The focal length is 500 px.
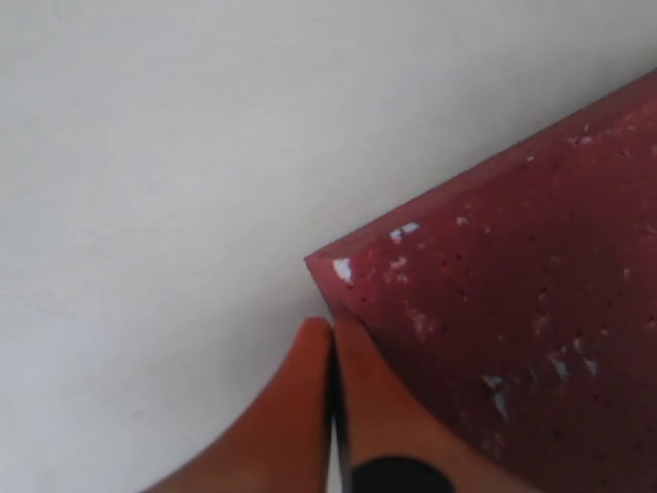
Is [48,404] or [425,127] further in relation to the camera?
[425,127]

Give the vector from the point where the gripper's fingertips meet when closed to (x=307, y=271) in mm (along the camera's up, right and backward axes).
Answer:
(16, -8, -44)

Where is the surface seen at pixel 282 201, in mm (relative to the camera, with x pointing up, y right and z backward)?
(7, -14, -166)

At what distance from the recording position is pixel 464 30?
187 millimetres

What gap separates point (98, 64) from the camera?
6.29 inches

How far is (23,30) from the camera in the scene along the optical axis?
0.157 m

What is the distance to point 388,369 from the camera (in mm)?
91

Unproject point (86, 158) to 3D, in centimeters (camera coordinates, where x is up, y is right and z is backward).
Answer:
(2.0, -7.3, -15.6)

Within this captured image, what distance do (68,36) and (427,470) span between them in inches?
6.33

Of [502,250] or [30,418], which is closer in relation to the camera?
[502,250]

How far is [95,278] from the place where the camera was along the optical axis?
152mm

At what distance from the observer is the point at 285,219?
165mm

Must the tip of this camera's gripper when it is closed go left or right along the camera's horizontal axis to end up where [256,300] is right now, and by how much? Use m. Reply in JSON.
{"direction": "left", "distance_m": 0.024}

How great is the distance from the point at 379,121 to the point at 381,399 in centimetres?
11.5

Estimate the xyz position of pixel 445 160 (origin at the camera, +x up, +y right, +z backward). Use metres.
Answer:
(0.022, 0.042, -0.179)

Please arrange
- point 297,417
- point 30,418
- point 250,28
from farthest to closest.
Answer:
point 250,28
point 30,418
point 297,417

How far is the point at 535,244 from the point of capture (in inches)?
4.44

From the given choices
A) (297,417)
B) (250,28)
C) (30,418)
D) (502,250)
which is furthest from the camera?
(250,28)

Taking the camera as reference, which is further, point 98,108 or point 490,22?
point 490,22

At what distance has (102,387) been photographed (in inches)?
5.84

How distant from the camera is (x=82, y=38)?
6.30 inches

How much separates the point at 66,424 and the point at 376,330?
0.099 meters

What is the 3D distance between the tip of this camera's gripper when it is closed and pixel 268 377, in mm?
46

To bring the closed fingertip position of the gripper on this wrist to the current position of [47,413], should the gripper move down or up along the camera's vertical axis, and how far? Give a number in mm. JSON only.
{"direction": "down", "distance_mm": 22}

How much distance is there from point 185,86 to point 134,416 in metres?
0.102

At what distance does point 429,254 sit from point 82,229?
105 millimetres
